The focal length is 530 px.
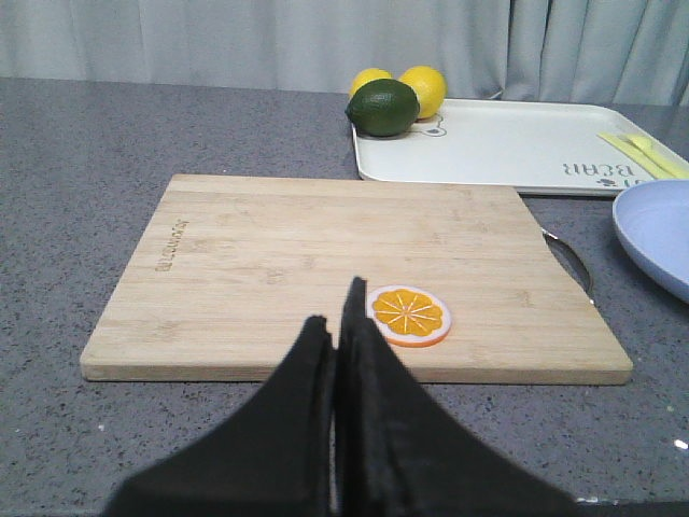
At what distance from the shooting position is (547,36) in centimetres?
76.8

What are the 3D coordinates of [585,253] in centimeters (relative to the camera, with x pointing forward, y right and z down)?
(45.7, 20.6, 1.6)

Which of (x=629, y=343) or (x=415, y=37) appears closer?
(x=629, y=343)

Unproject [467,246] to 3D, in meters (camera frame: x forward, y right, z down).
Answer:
(0.425, 0.098, 0.009)

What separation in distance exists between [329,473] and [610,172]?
0.602 meters

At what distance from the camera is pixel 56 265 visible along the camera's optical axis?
399 mm

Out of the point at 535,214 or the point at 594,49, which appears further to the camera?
the point at 594,49

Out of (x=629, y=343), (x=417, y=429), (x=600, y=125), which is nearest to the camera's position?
(x=417, y=429)

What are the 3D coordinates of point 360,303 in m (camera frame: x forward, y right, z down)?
(0.126, 0.004, 0.016)

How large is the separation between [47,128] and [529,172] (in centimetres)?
55.1

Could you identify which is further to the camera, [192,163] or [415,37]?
[415,37]

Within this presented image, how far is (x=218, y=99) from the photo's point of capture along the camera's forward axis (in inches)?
29.18

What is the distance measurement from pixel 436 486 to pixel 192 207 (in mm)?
419

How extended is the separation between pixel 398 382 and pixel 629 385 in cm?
30.2

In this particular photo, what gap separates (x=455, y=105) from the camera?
75.6 cm

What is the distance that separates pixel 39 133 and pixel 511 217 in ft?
1.722

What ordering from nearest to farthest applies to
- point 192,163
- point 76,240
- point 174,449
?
1. point 174,449
2. point 76,240
3. point 192,163

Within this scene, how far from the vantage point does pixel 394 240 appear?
1.392 ft

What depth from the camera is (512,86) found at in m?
0.805

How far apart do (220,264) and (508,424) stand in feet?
0.720

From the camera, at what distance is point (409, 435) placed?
73 millimetres

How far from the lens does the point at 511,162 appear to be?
0.609 meters

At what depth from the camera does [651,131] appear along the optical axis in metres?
0.732
